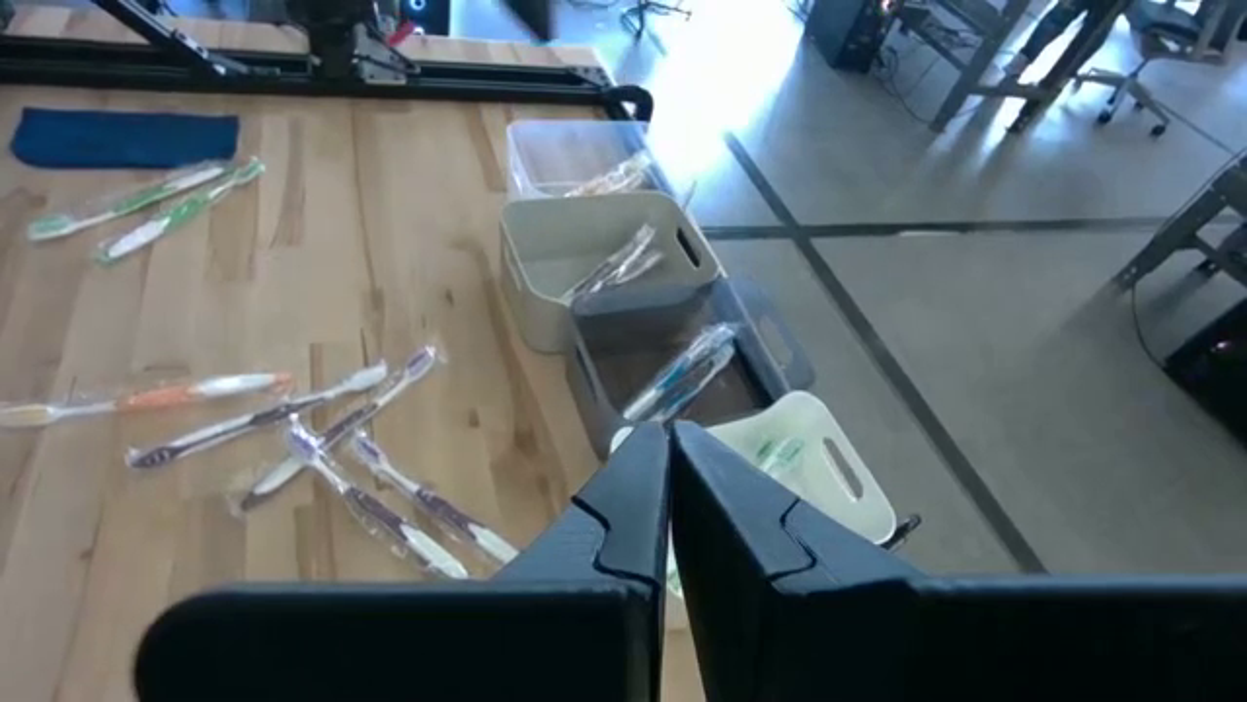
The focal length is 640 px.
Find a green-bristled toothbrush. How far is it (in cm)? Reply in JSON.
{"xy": [123, 244], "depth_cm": 57.3}
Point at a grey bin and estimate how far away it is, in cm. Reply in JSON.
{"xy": [566, 233], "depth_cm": 66.5}
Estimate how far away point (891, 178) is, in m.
2.766
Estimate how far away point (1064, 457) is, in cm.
187.1
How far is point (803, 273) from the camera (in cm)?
218.5
